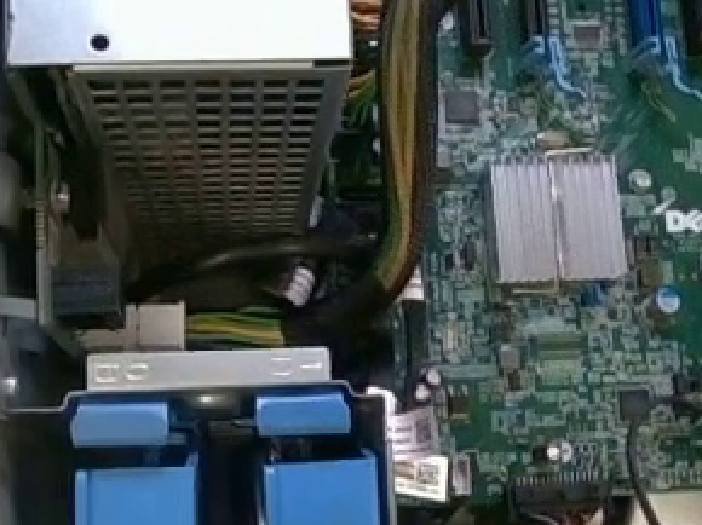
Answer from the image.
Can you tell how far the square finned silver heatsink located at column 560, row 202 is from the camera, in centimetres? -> about 31.4 cm
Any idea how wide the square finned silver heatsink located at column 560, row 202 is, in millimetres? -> about 42 mm
